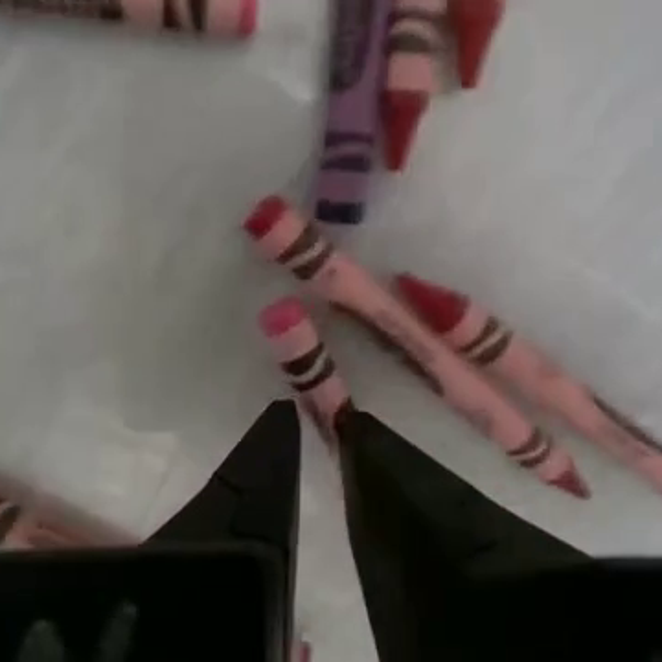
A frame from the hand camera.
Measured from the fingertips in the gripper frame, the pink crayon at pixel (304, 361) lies 0.5 cm left, 1.3 cm up and 0.4 cm forward.
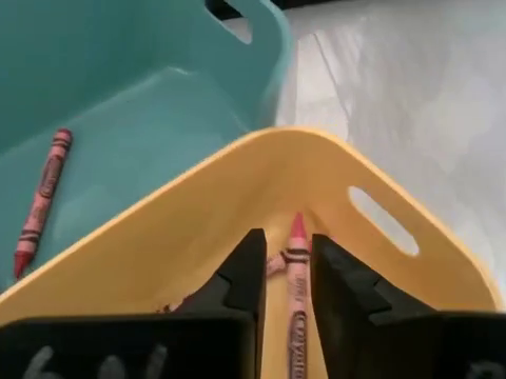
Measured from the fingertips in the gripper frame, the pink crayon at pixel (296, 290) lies 0.7 cm right, 3.7 cm down and 2.8 cm forward.
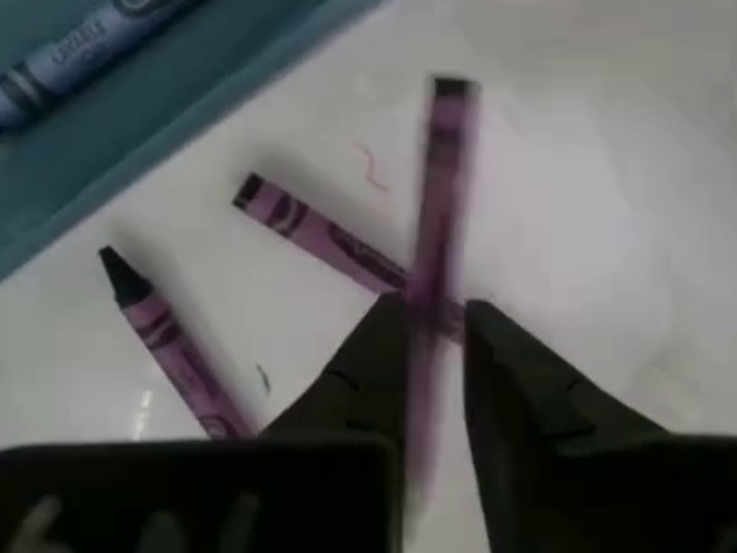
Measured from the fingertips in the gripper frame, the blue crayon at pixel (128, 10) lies 5.6 cm left, 5.4 cm up and 1.6 cm forward.
